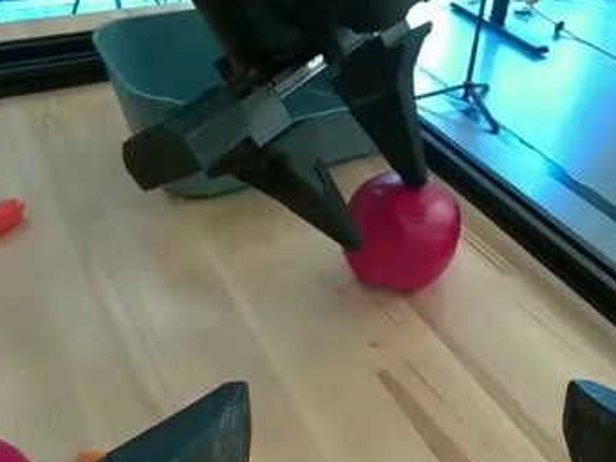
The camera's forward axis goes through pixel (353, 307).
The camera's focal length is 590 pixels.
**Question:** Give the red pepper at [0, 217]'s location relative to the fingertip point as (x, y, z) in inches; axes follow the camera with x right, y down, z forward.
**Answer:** -9.2, -2.9, 9.7

